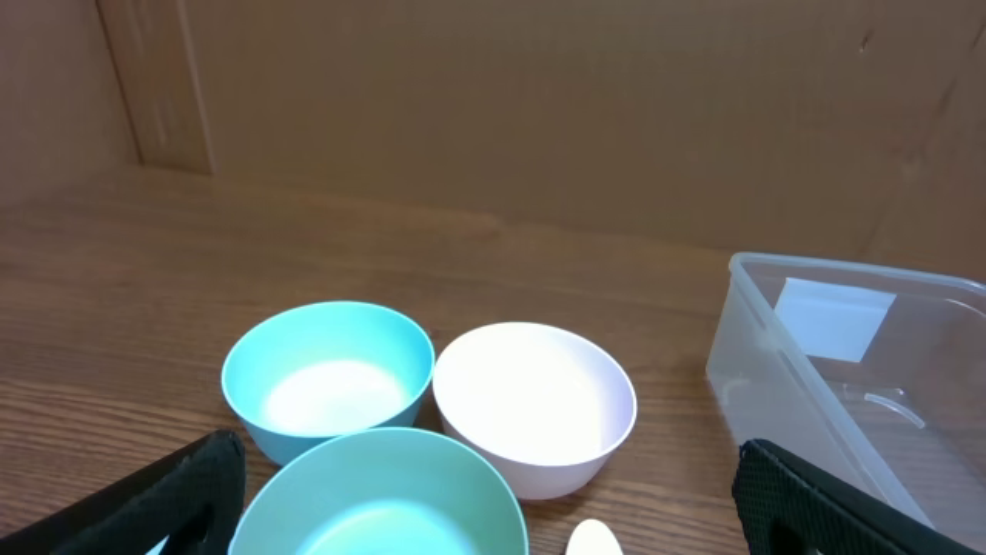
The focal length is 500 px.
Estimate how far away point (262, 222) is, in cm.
54.0
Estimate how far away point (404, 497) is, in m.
0.26
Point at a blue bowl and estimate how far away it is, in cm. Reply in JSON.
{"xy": [392, 491], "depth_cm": 25.7}
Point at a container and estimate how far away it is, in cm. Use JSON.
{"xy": [535, 400], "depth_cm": 34.1}
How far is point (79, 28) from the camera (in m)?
0.55
